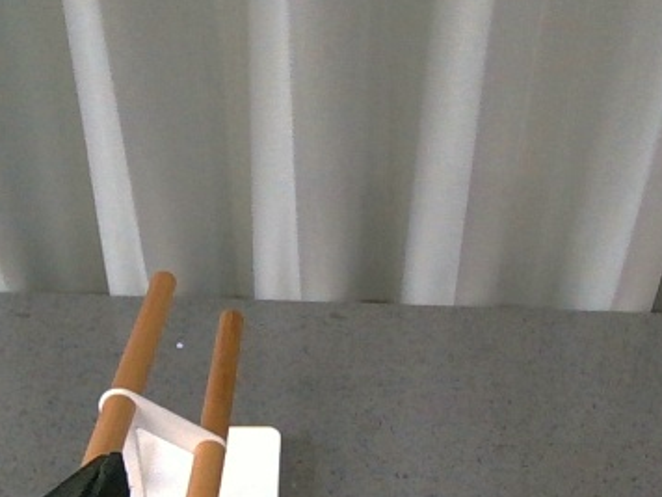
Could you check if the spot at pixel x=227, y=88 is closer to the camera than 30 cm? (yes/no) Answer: No.
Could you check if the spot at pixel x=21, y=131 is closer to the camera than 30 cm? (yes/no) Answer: No.
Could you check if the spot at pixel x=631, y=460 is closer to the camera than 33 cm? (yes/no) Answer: No.
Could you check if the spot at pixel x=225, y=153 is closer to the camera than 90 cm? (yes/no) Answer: Yes.
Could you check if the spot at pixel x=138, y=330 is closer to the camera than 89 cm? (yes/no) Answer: Yes.
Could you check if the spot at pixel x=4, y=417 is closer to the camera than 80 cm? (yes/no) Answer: Yes.
